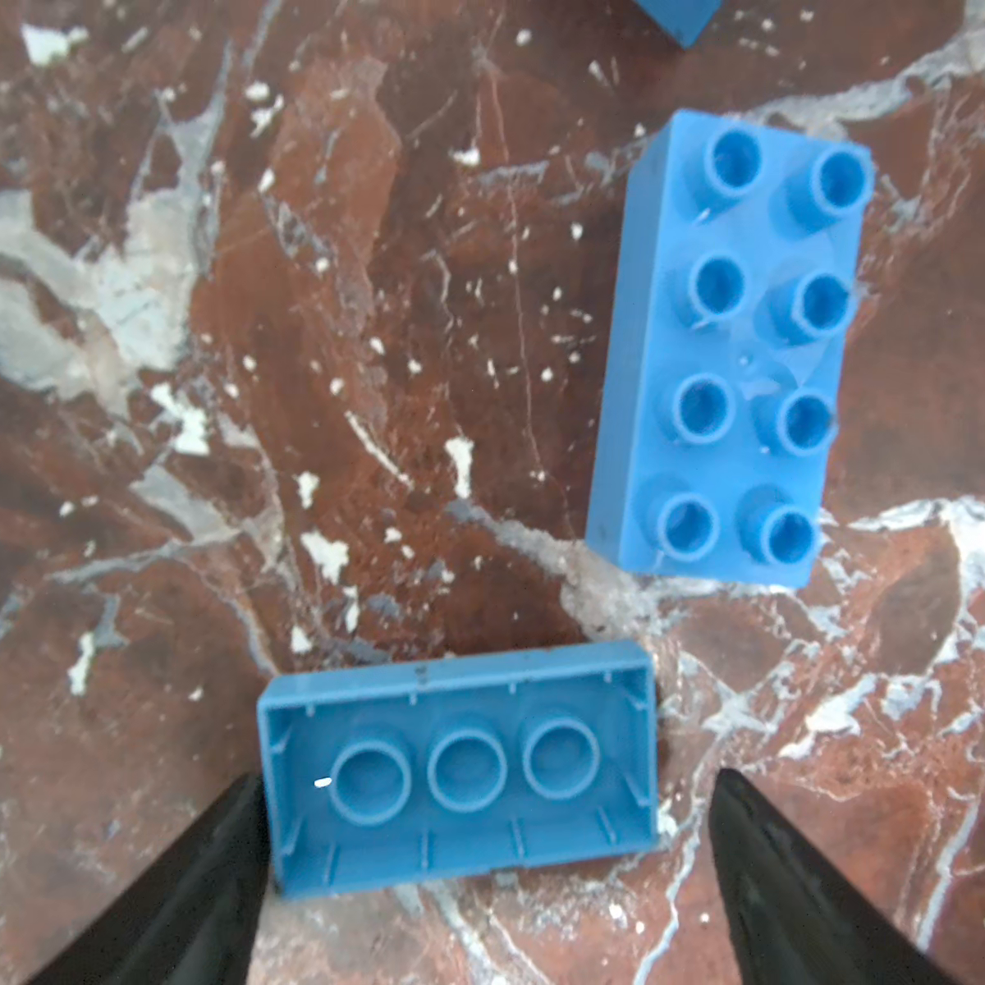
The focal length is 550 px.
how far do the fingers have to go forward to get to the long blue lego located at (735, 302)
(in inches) Still 0.8in.
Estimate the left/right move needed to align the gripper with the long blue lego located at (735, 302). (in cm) That's 3.6cm right.
